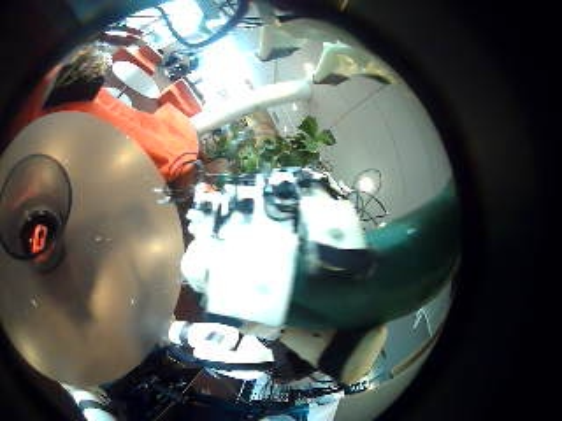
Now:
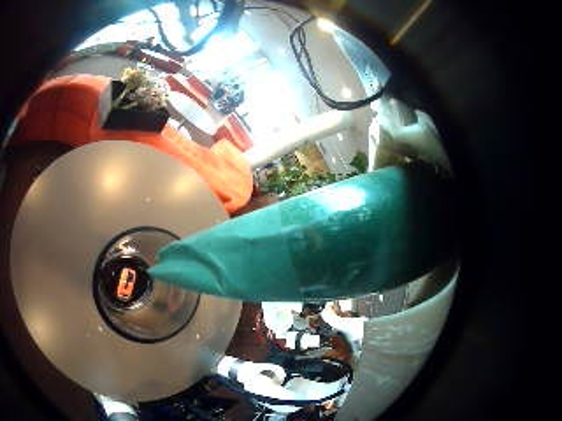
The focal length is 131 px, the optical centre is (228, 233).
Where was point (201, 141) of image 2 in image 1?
[144, 107]
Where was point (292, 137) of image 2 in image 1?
[242, 103]
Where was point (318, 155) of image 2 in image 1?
[270, 123]
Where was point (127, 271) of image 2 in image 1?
[39, 228]
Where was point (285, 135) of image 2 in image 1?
[235, 102]
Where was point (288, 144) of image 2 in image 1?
[238, 110]
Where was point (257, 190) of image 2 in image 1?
[203, 156]
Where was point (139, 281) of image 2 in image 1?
[51, 235]
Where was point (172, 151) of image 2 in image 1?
[103, 115]
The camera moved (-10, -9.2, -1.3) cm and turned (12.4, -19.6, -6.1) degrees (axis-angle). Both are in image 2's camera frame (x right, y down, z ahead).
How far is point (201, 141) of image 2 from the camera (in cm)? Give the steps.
In image 1: (144, 107)
Lens distortion: too large to triangulate
Depth by eye ~ 226.9 cm
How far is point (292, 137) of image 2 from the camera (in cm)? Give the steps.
In image 1: (242, 103)
Lens distortion: too large to triangulate
Depth by eye ~ 249.6 cm
